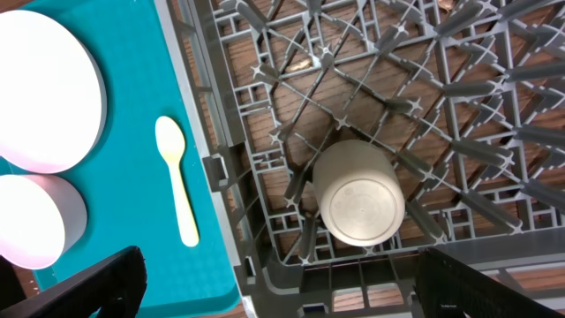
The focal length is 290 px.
Operator: If the yellow spoon at (171,144) were pushed sideways toward the image's middle, would it go left or right?
Robot: right
Operator: On which side should I place a label so it sits over the yellow spoon at (171,144), right or left?
Robot: left
